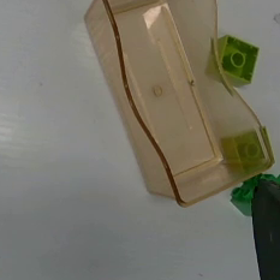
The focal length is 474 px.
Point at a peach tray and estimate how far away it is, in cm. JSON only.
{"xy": [157, 74], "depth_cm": 38.2}
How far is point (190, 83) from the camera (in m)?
0.390
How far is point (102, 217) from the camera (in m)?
0.362
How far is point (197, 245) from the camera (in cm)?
38.5
